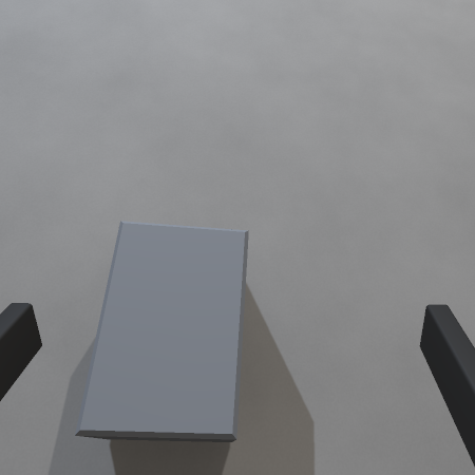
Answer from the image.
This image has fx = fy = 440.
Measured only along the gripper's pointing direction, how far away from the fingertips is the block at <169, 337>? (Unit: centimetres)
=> 1.6
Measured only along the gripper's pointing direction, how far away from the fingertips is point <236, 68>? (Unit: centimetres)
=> 16.2
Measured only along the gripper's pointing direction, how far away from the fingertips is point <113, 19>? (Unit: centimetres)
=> 17.8
